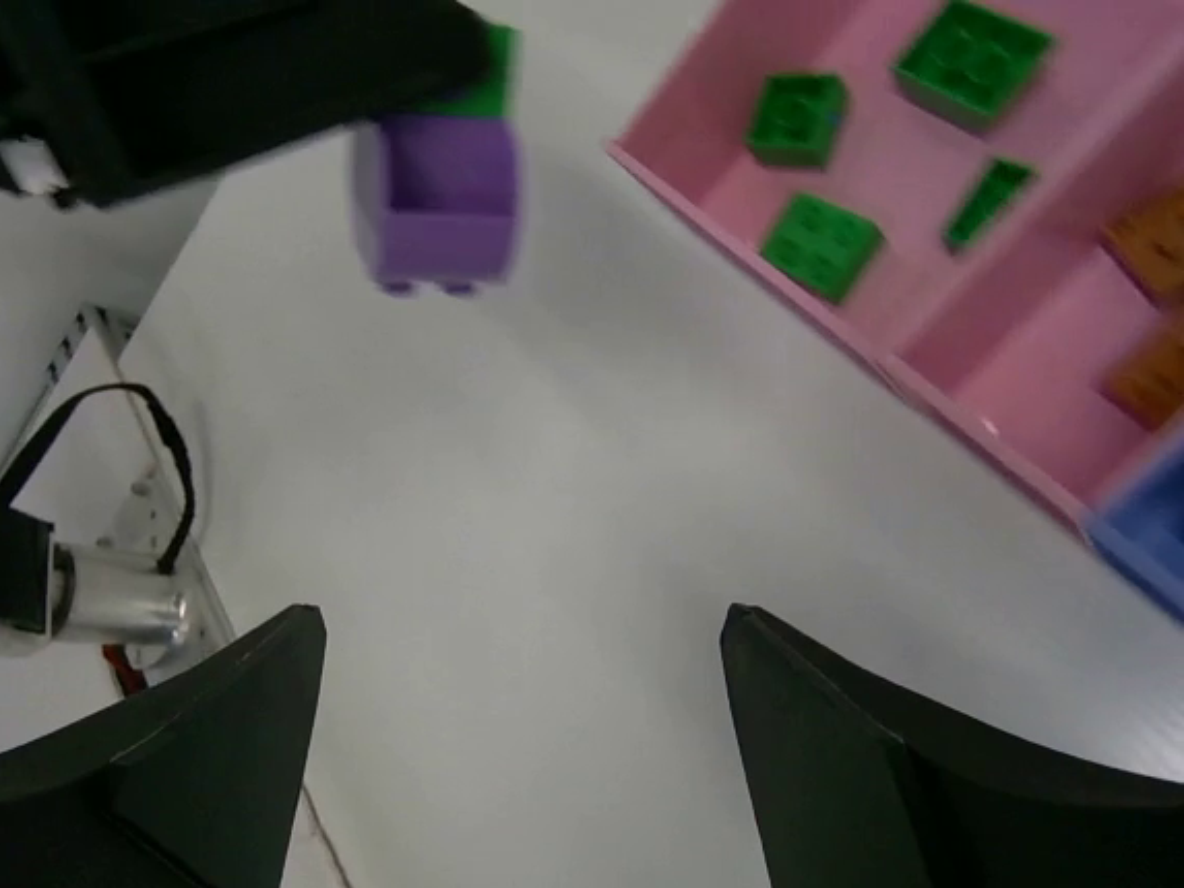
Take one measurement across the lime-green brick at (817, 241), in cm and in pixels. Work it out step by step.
Physical size ≈ 4.0 cm
Opposite edges: (781, 219), (862, 269)
Size in pixels = √((862 - 781)² + (269 - 219)²) = 95 px
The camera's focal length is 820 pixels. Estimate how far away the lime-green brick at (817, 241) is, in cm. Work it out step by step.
Distance from the camera = focal length × physical size / size in pixels = 820 × 4.0 / 95 = 34.5 cm
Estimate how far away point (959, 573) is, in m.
0.291
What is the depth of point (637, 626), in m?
0.365
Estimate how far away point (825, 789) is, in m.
0.101
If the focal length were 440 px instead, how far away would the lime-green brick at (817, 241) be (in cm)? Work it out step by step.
Distance from the camera = focal length × physical size / size in pixels = 440 × 4.0 / 95 = 18.5 cm
